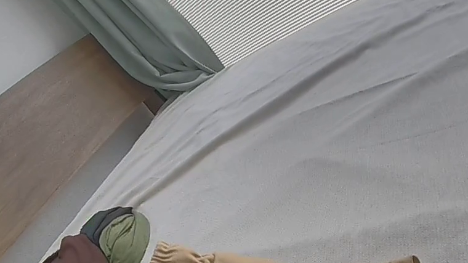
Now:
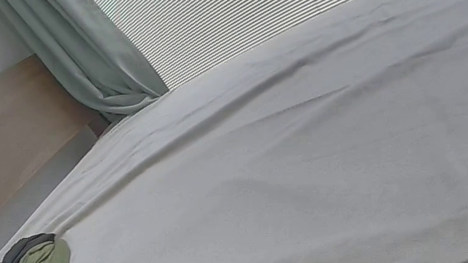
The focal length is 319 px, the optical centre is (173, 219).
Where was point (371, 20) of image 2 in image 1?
[429, 3]
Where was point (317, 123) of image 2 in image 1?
[387, 109]
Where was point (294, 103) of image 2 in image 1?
[362, 88]
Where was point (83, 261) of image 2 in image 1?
[165, 232]
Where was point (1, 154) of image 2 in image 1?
[64, 132]
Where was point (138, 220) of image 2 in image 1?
[218, 195]
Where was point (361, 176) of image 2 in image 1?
[430, 160]
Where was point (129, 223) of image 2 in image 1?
[209, 197]
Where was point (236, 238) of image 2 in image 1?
[321, 211]
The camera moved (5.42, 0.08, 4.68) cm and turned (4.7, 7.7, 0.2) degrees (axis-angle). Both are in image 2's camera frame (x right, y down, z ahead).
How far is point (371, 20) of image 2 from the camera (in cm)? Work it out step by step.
Same point in image 1: (429, 3)
Lens distortion: too large to triangulate
Estimated depth ~ 50.9 cm
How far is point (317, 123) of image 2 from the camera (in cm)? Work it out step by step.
Same point in image 1: (387, 109)
Lens distortion: too large to triangulate
Estimated depth ~ 34.5 cm
